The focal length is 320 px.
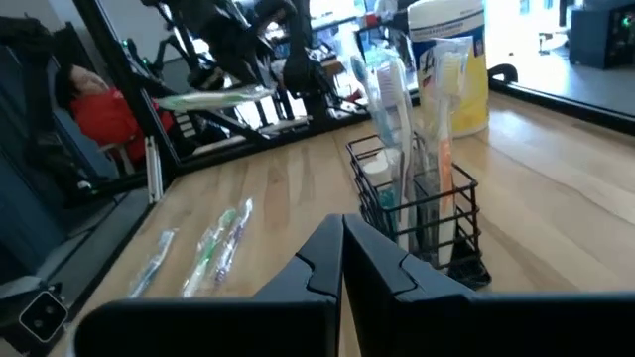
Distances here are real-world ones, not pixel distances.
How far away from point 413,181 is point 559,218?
17.8cm

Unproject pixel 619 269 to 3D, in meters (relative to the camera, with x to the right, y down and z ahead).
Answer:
(0.243, 0.075, 0.257)

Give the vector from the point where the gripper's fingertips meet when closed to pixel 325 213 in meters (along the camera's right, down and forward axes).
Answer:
(0.003, 0.033, 0.333)

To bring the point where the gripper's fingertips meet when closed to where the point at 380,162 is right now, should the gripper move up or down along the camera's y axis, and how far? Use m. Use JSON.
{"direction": "up", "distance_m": 0.031}

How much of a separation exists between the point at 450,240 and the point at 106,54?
0.696m

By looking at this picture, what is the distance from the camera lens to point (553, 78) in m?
2.691

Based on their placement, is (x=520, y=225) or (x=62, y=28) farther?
(x=62, y=28)

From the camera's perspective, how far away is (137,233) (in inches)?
21.51

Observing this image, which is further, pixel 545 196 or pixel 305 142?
pixel 305 142

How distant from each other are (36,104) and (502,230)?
88.1cm

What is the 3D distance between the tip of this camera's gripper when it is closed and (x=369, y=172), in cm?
18.9

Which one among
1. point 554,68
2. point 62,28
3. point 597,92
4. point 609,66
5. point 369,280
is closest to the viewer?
point 369,280

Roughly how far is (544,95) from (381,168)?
16.96 inches

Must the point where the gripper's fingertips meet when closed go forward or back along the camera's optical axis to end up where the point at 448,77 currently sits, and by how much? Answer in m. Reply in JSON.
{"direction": "forward", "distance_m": 0.124}

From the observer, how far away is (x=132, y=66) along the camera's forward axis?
643 millimetres

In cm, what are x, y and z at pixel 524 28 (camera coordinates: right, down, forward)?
(249.6, -176.5, 383.4)

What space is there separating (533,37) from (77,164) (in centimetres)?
440.9

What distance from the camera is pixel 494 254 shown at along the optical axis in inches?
11.90

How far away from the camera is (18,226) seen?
237.4 centimetres

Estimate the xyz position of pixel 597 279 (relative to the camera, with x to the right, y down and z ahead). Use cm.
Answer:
(22.4, 8.2, 25.5)

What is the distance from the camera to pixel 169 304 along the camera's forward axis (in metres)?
0.034

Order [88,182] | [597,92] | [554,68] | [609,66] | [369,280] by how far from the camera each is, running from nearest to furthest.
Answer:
[369,280]
[88,182]
[597,92]
[609,66]
[554,68]

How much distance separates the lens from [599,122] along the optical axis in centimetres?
44.0

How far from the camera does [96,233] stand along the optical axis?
2.713 m

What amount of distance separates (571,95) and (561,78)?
0.419 metres

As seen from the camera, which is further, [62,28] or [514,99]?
[62,28]

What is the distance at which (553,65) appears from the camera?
296.0 cm
